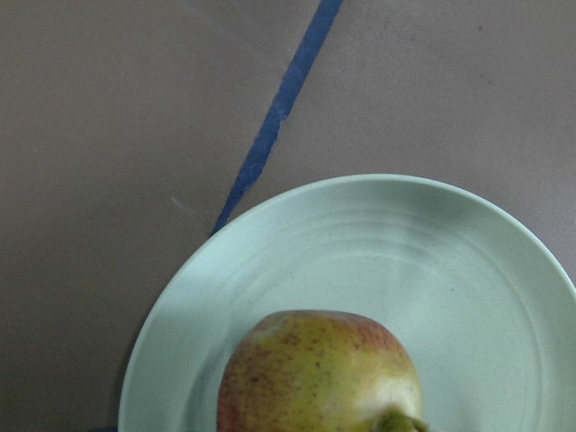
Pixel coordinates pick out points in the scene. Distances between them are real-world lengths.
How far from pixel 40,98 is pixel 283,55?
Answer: ~11.9 centimeters.
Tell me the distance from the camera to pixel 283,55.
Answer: ~20.9 centimeters.
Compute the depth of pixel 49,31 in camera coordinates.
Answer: ~19.7 centimeters.
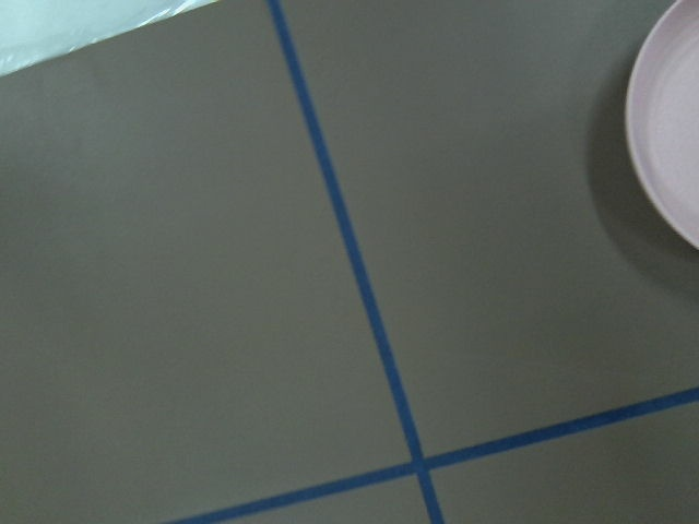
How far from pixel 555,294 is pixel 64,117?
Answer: ~41.8 centimeters.
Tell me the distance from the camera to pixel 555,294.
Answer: ~38.5 centimeters.
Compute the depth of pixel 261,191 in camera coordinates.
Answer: ~40.4 centimeters.
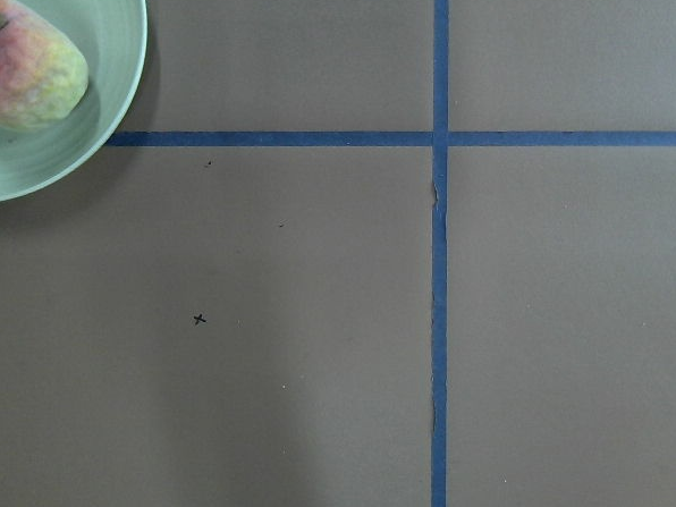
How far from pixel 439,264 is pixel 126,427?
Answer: ~24.6 centimeters.
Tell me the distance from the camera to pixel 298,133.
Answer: ~36.2 centimeters.
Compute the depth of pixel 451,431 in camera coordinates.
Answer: ~36.7 centimeters.
